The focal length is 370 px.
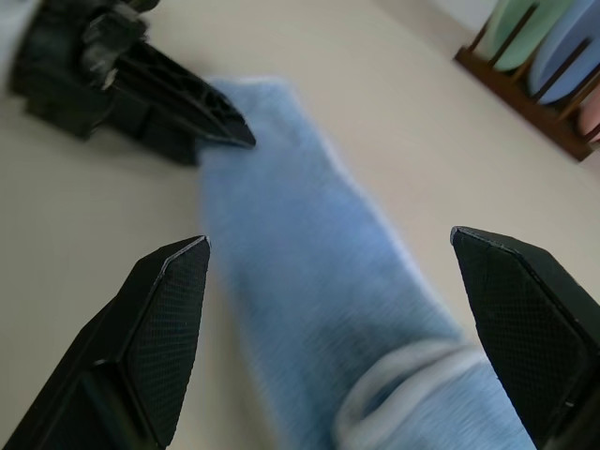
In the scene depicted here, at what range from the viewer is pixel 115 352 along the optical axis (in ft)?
0.187

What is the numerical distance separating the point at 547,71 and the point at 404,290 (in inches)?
15.75

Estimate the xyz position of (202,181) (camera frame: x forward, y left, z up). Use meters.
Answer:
(0.202, 0.051, 0.023)

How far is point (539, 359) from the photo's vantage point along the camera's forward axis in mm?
67

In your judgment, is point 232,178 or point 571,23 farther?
point 571,23

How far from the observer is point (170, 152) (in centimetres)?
20.6

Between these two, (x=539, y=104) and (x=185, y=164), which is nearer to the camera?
(x=185, y=164)

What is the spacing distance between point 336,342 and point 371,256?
0.057 m

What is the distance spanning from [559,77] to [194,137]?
432 mm

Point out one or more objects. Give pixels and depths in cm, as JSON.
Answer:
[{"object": "towel", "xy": [308, 308], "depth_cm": 17.0}]

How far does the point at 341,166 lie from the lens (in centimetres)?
25.4

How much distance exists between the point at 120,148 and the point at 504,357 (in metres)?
0.194

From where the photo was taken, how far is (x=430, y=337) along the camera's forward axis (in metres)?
0.176

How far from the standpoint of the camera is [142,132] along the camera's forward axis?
0.203 metres

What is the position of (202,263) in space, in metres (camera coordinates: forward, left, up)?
(0.097, 0.024, -0.010)

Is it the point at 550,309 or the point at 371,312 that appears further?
the point at 371,312

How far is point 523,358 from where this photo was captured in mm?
72

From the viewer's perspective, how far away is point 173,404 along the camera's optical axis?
2.86 inches
